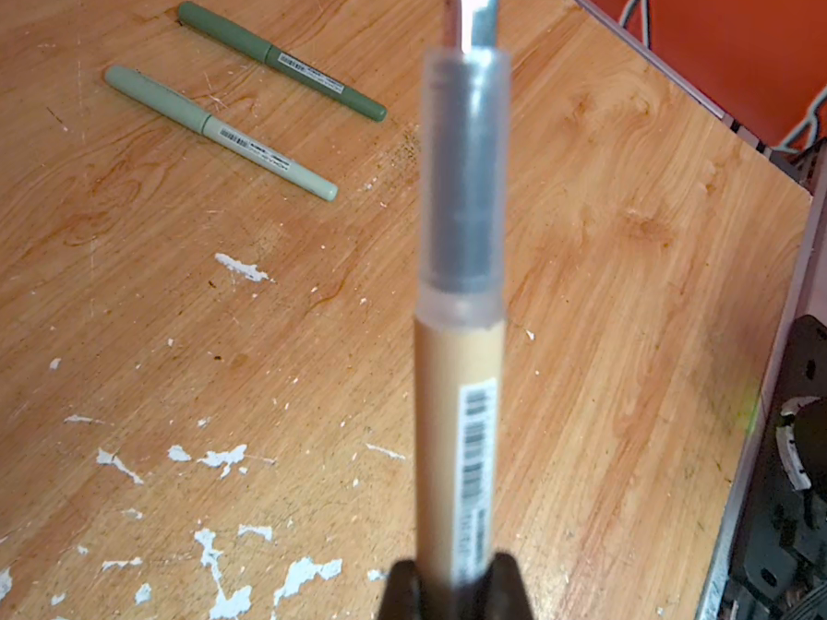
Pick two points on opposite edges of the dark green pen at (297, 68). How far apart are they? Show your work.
Physical size ≈ 13.9 cm
Endpoints: (178, 7), (386, 114)
Size in pixels = √((386 − 178)² + (114 − 7)²) = 234 px
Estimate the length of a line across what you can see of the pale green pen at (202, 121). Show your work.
Physical size ≈ 13.9 cm
Endpoints: (107, 70), (337, 193)
Size in pixels = √((337 − 107)² + (193 − 70)²) = 261 px
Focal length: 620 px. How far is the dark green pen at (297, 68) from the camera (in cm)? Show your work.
Distance = focal length × physical size ÷ size in pixels = 620 × 13.9 ÷ 234 = 36.8 cm
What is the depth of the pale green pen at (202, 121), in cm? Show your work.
Distance = focal length × physical size ÷ size in pixels = 620 × 13.9 ÷ 261 = 33.0 cm
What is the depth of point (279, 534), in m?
0.277
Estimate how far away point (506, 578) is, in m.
0.087
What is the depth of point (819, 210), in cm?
53.2
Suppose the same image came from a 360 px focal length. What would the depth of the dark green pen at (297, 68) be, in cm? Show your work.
Distance = focal length × physical size ÷ size in pixels = 360 × 13.9 ÷ 234 = 21.4 cm
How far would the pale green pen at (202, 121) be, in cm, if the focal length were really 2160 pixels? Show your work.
Distance = focal length × physical size ÷ size in pixels = 2160 × 13.9 ÷ 261 = 115.0 cm
